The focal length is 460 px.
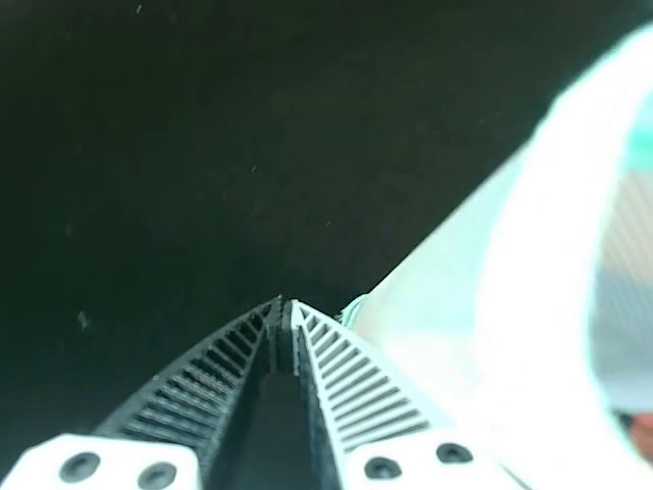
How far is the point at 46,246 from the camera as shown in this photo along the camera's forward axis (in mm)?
257

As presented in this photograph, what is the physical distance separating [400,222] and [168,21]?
0.182 meters

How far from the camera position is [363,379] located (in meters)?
0.098

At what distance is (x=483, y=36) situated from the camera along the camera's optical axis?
10.27 inches

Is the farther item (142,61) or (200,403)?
(142,61)

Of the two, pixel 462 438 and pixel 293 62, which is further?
pixel 293 62

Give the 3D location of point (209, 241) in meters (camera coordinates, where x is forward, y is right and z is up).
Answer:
(0.251, -0.063, 0.000)

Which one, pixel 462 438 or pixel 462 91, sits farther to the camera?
pixel 462 91

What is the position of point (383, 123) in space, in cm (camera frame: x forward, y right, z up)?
(25.6, 3.2, 6.6)

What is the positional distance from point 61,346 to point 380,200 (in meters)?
0.187

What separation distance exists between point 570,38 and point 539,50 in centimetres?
1.9

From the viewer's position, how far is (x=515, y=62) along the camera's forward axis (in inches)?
10.10

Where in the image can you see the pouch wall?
[531, 265]

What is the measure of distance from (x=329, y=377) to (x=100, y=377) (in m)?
0.189

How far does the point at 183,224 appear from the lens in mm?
254

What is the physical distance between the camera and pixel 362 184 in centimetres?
25.1

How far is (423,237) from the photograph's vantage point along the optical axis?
243 mm

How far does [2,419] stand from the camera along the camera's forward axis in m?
0.242
